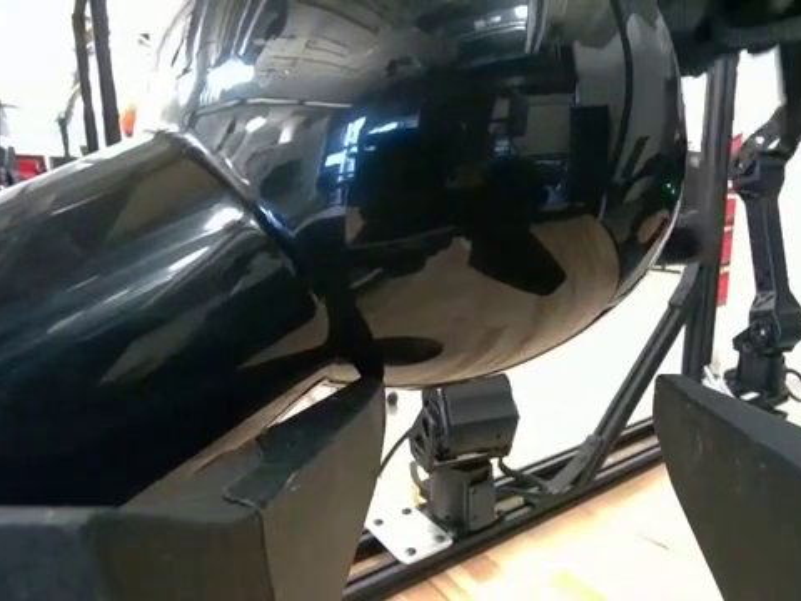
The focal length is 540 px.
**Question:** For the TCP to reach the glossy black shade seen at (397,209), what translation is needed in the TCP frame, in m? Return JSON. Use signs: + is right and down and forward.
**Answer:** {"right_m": -0.023, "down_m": -0.039, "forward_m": -0.006}

